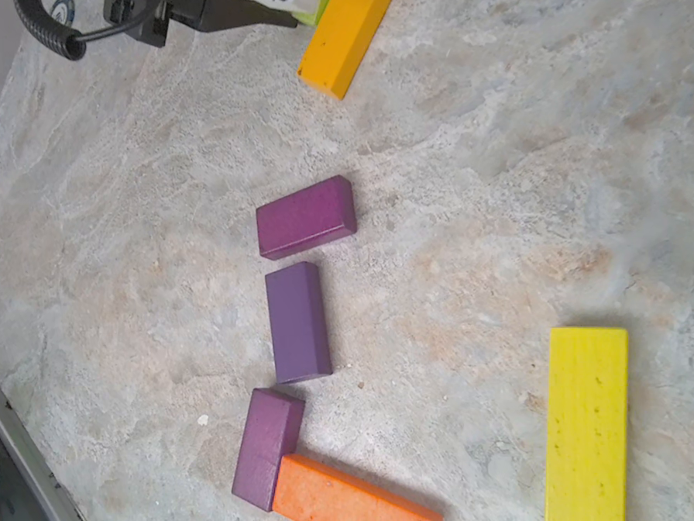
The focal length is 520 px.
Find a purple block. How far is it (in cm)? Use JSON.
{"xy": [312, 217], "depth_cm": 30.1}
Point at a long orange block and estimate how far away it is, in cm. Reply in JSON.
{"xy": [359, 515], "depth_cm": 26.4}
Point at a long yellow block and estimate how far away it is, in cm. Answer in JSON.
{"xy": [585, 372], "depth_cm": 21.6}
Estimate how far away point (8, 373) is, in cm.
47.9
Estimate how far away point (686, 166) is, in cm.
21.8
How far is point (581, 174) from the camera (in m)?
0.24
